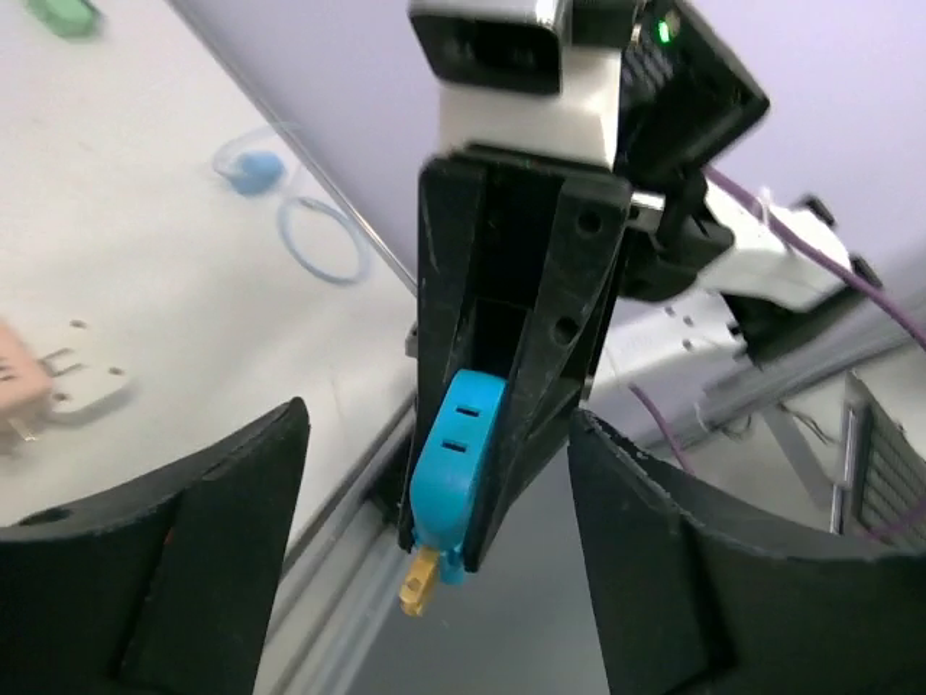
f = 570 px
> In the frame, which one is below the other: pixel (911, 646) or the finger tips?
Pixel (911, 646).
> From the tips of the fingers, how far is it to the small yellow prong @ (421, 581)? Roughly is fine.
2 inches.
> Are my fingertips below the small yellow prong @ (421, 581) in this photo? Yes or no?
No.
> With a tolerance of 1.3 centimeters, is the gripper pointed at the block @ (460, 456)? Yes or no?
No.
